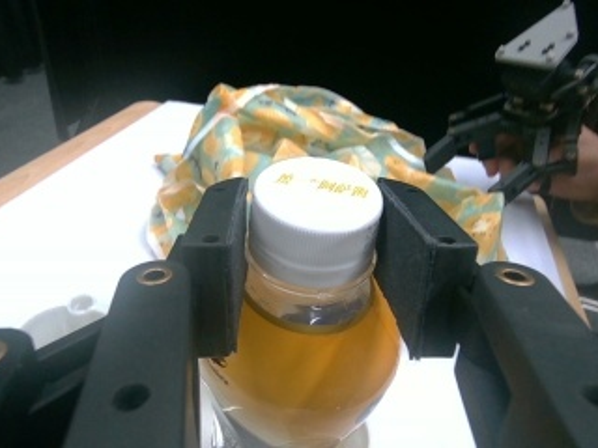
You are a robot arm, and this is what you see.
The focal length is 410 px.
### Along the viewing direction, how far away is the white cap? (Use absent if it's out of view.)
Somewhere near 3.4 inches.

### Measure how much further back point x=402, y=38 is relative to point x=322, y=245.
I'd say 39.0 inches.

### What's the distance from my viewpoint to point x=32, y=92?
Point x=32, y=92 sits about 84.3 inches away.

